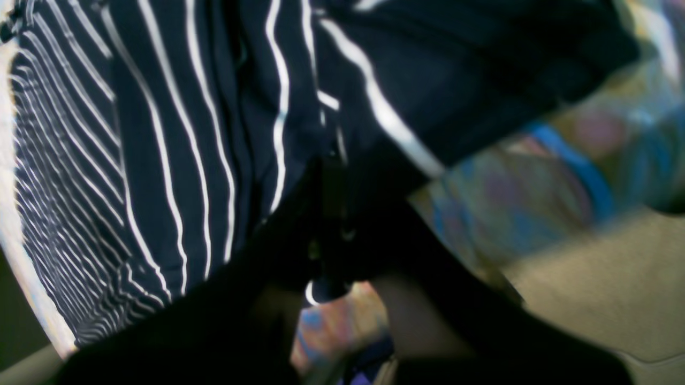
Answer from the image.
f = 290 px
Input: How far is the spot at pixel x=3, y=145 from where the picture was taken? Measure in millimeters. A rough figure will do. Answer in JSON.
Output: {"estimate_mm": 358}
